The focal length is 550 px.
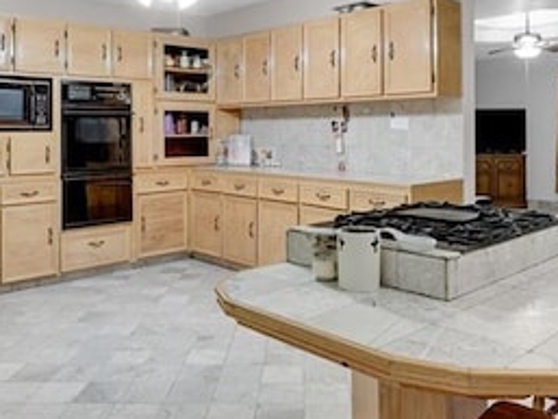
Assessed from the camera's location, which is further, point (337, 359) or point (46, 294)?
point (46, 294)

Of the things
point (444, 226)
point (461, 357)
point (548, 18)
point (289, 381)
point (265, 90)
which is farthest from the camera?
point (548, 18)

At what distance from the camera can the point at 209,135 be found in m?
5.56

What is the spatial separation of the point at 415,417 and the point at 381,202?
6.90 ft

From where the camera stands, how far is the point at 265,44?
16.1 feet

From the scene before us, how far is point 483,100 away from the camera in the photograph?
946 centimetres

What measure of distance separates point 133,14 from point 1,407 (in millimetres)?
3893

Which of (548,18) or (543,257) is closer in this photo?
(543,257)

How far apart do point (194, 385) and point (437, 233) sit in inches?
67.1

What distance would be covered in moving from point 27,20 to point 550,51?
6.90 m

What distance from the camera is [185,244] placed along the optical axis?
213 inches

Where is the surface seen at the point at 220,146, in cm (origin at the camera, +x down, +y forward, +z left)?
(-68, 562, 61)

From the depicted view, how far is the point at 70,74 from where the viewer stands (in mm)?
4485

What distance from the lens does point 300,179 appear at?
4397 mm

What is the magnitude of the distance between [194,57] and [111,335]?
2.89 m

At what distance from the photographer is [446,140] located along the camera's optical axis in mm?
4101

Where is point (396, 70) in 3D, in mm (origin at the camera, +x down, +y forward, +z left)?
(-1047, 3965, -865)

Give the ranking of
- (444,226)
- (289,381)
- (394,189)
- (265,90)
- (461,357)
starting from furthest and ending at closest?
(265,90), (394,189), (289,381), (444,226), (461,357)

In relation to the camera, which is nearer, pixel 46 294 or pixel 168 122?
pixel 46 294

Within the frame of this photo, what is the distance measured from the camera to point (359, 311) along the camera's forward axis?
133 cm

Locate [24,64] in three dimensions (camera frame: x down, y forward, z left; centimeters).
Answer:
(-118, 423, 203)

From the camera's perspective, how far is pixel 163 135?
17.0 ft

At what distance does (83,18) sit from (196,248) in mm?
2439
